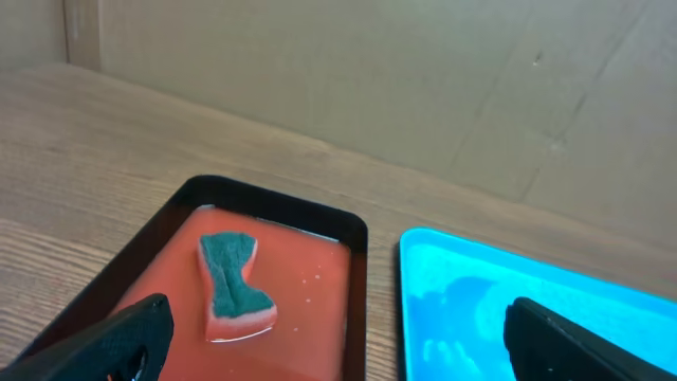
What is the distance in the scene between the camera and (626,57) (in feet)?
1.702

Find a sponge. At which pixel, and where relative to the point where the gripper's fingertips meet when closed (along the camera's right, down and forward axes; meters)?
[235,288], offset (-0.079, 0.040, 0.165)

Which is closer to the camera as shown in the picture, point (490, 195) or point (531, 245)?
point (531, 245)

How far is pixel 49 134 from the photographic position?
0.415 metres

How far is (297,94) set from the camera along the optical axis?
0.607 meters

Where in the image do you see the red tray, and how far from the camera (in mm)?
(317, 302), 303 mm

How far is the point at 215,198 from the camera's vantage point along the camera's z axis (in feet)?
1.202

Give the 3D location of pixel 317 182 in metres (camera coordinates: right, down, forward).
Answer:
(-0.033, -0.013, 0.497)

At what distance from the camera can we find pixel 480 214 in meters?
0.554

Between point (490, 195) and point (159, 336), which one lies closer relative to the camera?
point (159, 336)

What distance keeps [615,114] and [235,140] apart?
616mm

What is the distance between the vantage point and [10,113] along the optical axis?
43.2cm

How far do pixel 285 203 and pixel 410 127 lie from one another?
0.329m

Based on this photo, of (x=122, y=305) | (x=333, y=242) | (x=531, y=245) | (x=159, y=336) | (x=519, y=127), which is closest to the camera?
(x=159, y=336)

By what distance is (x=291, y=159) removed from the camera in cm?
53.6

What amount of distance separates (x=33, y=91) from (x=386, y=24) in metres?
0.535

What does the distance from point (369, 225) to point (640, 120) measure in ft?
1.623

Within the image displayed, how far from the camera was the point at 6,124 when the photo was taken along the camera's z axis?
1.347 ft

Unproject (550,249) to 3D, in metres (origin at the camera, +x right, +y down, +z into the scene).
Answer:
(0.318, 0.087, 0.517)
